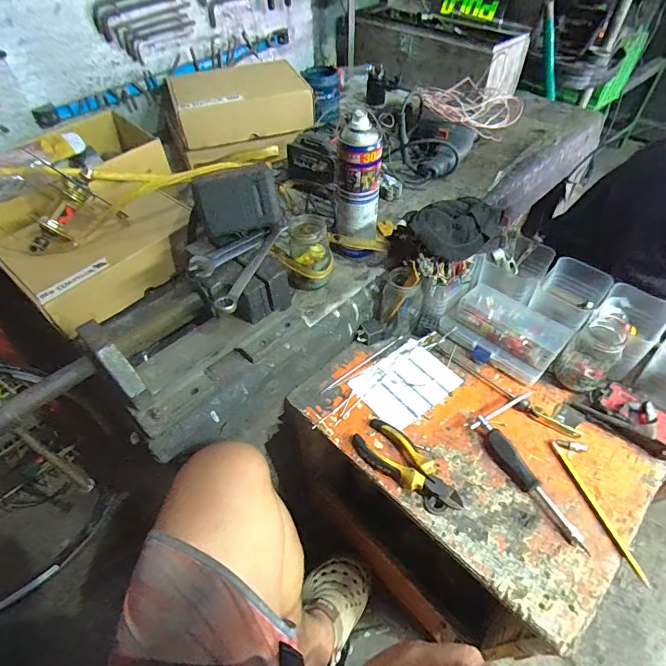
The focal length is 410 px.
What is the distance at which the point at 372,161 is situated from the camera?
587 mm

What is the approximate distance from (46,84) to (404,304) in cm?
78.3

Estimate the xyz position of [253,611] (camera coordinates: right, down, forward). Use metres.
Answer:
(-0.082, 0.287, 0.425)

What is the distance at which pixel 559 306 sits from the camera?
0.65 meters

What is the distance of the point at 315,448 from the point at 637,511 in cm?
51.0

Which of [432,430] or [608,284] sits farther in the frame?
[608,284]

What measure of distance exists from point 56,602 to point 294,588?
67.9 cm

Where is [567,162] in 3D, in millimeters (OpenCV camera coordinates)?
(571, -415, 1004)

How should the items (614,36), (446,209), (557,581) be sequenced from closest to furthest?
(557,581)
(446,209)
(614,36)

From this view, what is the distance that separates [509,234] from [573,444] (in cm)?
34.5

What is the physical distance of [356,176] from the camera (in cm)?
59.4

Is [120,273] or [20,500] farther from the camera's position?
[20,500]

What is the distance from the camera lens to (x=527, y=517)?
0.50 meters

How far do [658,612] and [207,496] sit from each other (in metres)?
0.96

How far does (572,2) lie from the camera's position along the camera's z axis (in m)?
1.19

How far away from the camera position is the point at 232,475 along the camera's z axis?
473mm

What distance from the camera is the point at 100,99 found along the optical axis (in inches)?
32.58

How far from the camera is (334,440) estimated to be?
22.55 inches

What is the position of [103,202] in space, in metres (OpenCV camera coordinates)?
(-0.357, -0.203, 0.641)

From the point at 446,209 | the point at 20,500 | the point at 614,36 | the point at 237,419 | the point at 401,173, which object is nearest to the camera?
the point at 237,419

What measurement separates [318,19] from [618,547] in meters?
1.37

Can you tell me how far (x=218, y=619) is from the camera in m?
0.41

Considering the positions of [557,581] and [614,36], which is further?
[614,36]
